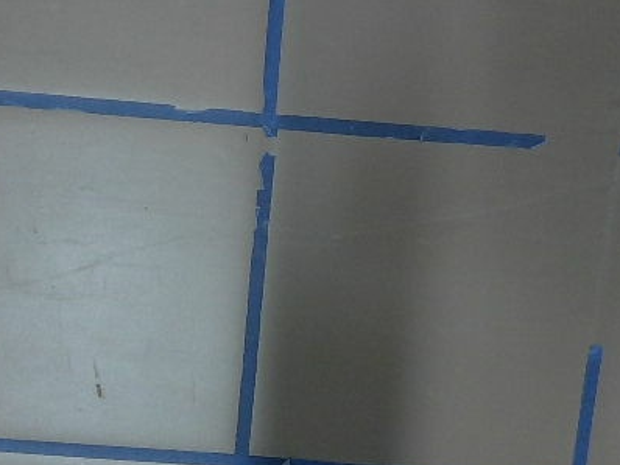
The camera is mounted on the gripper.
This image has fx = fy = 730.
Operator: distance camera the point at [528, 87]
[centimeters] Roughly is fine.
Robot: 48 cm.
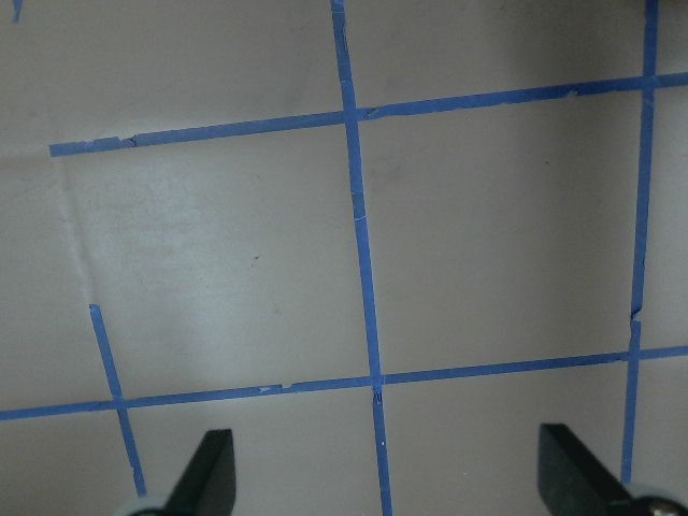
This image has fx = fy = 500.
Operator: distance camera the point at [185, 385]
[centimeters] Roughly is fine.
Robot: 47 cm.
